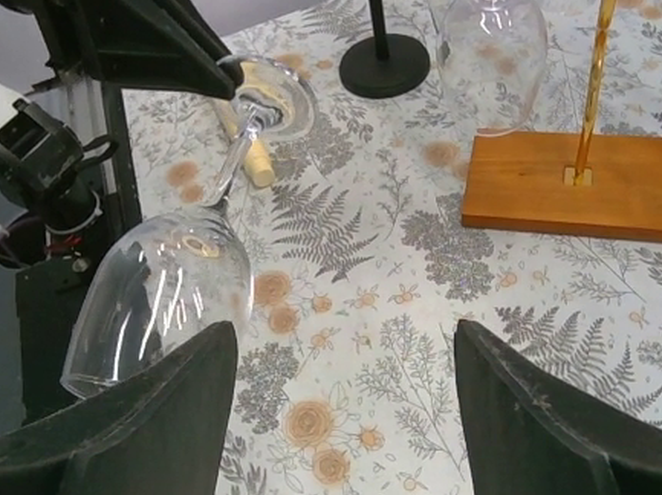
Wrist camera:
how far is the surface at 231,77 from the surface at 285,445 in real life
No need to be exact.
They're about 296 mm apart.
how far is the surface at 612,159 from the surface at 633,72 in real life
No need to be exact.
They're about 168 mm apart.
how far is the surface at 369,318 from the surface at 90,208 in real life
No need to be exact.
They're about 347 mm apart.
